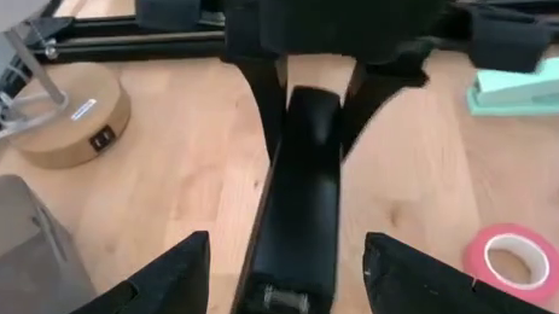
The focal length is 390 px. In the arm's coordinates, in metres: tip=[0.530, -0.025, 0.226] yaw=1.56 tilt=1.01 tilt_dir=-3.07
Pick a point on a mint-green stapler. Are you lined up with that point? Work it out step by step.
Mint-green stapler: pixel (557, 91)
Going straight down, the gripper lands at: (289, 283)
Gap right in the picture ≈ 0.259 m
Gap up in the picture ≈ 0.231 m
Picture right, in the arm's axes = (cos(yaw), sin(yaw)) = (cos(1.56), sin(1.56)) = (0.011, 1.000)
Picture up, in the arm's axes = (-sin(yaw), cos(yaw)) = (-1.000, 0.011)
Move = gap right × picture right + gap up × picture up = 0.259 × (0.011, 1.000) + 0.231 × (-1.000, 0.011) = (-0.228, 0.262) m
Goal = tip + move = (0.530, -0.025) + (-0.228, 0.262) = (0.302, 0.237) m
Distance to move = √((-0.228)² + 0.262²) = 0.347 m
Lined up (within 0.02 m)? 0.347 ≥ 0.02, so no
